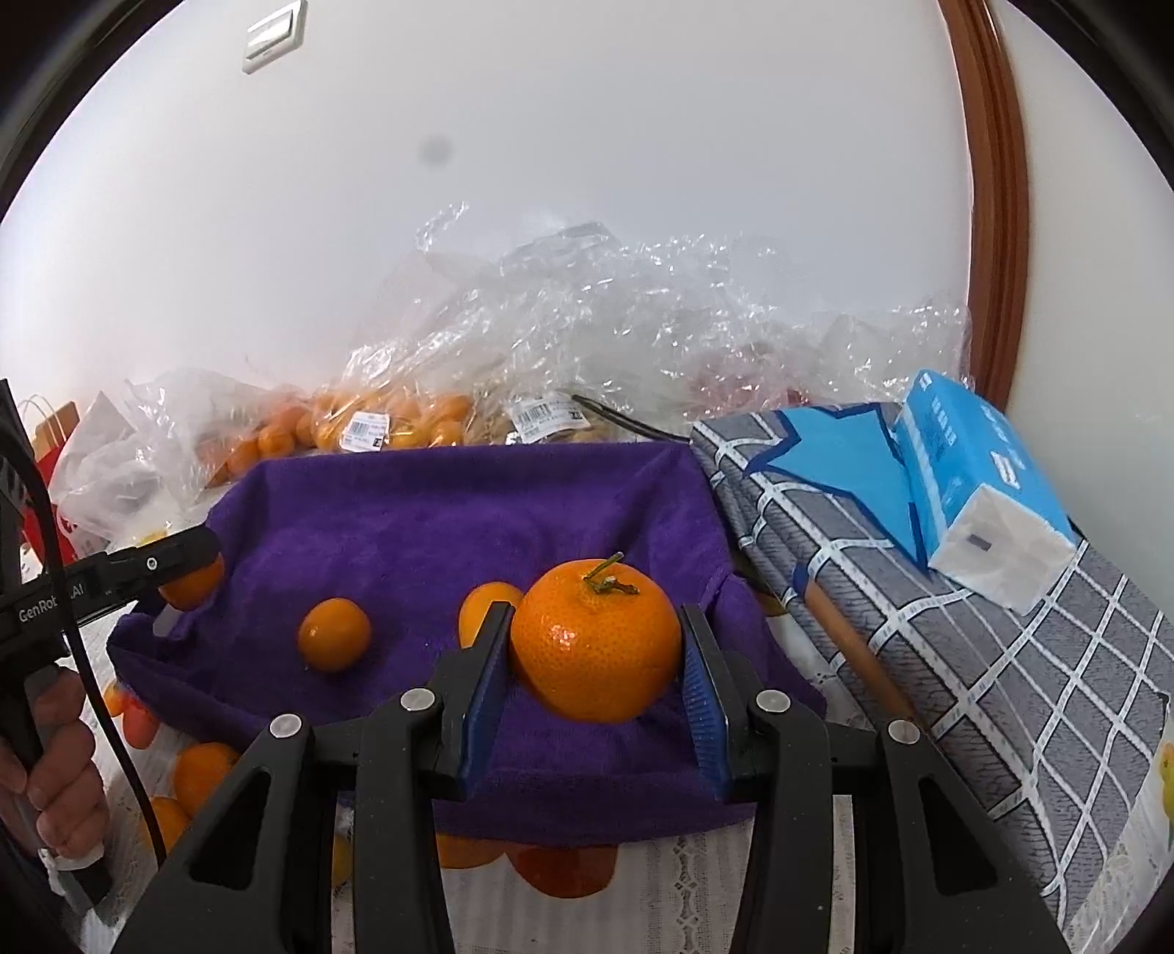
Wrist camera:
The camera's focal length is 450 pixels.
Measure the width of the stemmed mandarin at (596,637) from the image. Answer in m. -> It measures about 0.040 m.
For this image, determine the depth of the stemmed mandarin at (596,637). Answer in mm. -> Its depth is about 93 mm.
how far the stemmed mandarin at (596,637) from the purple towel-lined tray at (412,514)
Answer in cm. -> It comes to 22.3 cm.
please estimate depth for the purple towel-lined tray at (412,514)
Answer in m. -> Somewhere near 0.280 m.
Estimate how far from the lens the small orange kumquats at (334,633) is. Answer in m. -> Looks like 0.168 m.
